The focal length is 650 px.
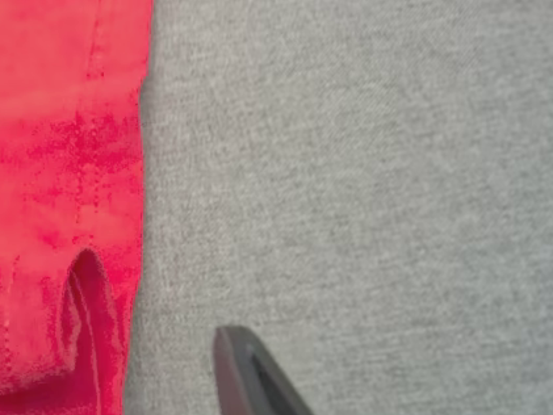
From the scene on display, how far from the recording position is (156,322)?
14.9 centimetres

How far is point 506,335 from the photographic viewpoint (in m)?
0.15

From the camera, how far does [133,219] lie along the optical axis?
0.528 feet

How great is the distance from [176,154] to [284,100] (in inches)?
1.24

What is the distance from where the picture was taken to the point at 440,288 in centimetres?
15.6

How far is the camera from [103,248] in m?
0.15

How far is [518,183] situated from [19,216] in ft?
0.38

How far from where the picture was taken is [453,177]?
171mm

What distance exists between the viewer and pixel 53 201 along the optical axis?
6.43 inches

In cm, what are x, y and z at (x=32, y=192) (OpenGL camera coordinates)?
(-6.3, 0.5, -16.5)

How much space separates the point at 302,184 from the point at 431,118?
35mm

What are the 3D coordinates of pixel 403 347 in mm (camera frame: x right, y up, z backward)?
(26, -30, -148)

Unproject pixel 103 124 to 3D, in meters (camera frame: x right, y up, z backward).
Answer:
(-0.045, 0.023, -0.175)

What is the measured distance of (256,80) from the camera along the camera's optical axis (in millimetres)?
189

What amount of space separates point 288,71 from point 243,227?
0.05m

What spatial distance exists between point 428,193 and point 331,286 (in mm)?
32

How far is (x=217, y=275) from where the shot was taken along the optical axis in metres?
0.16

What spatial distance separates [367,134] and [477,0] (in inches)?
2.11
